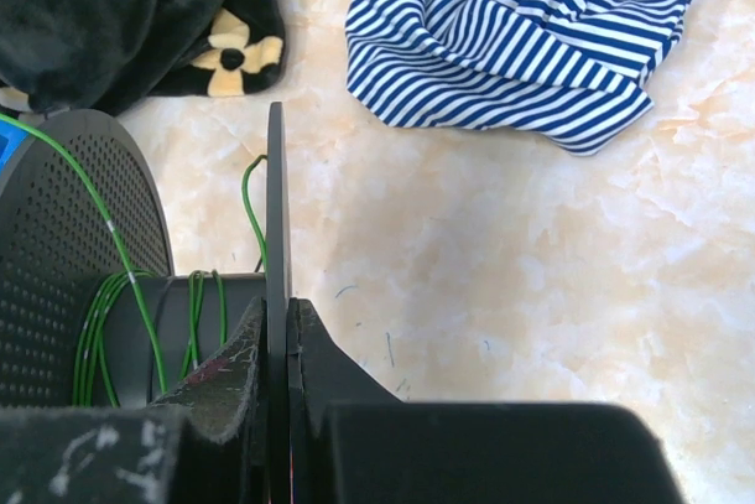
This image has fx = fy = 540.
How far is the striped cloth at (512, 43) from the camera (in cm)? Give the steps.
Physical size ≈ 22.1 cm
Endpoints: (348, 43), (675, 43)
Apparent size = 675 − 348 = 327 px
Depth = focal length × physical size ÷ apparent size = 540 × 22.1 ÷ 327 = 36.5 cm
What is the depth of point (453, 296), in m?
0.374
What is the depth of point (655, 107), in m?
0.353
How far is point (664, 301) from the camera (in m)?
0.324
